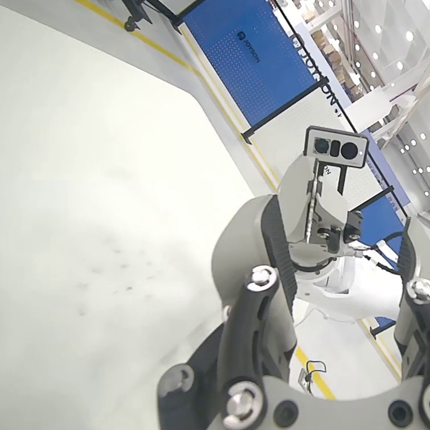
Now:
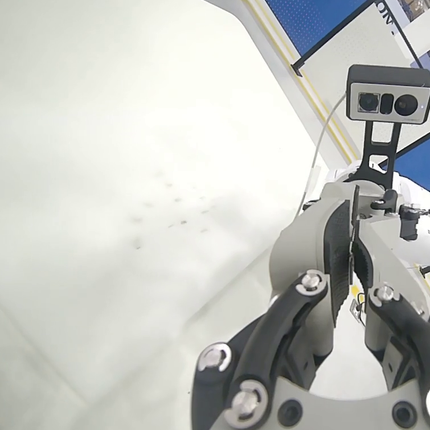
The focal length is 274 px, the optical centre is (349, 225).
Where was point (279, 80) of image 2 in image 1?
[229, 148]
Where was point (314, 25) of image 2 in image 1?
[264, 101]
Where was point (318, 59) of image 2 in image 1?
[267, 130]
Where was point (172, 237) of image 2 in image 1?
[122, 298]
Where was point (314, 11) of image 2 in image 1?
[265, 89]
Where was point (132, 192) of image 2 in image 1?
[86, 254]
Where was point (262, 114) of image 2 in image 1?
[215, 181]
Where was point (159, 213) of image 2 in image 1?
[111, 275]
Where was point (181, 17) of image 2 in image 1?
[144, 94]
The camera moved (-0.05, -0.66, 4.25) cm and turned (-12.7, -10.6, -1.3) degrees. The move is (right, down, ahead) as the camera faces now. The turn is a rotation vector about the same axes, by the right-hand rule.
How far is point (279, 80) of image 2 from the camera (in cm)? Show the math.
In image 1: (229, 148)
Lens distortion: small
Corrected for the turn = (229, 148) rotated by (12.7, 10.6, 1.3) degrees = (280, 82)
Parallax in y = 82 - 80 = 2 px, too small to triangulate
Depth ≈ 245.3 cm
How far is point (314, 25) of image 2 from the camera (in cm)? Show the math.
In image 1: (264, 101)
Lens distortion: too large to triangulate
Depth ≈ 268.3 cm
